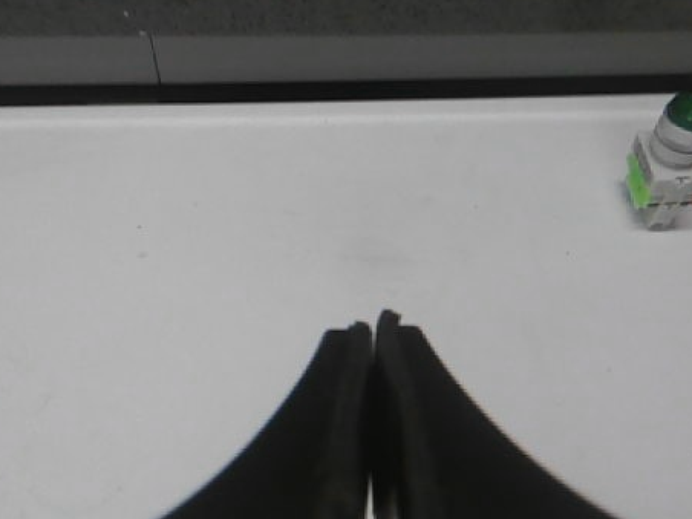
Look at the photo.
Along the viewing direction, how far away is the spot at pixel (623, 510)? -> That's 34 cm.
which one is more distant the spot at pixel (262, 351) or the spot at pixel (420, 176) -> The more distant is the spot at pixel (420, 176).
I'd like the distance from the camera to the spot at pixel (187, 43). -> 45 cm or so.
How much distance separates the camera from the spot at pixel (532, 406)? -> Roughly 37 cm.
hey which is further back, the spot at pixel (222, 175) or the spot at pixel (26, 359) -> That's the spot at pixel (222, 175).
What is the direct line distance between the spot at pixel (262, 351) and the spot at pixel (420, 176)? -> Best guess: 15 cm.
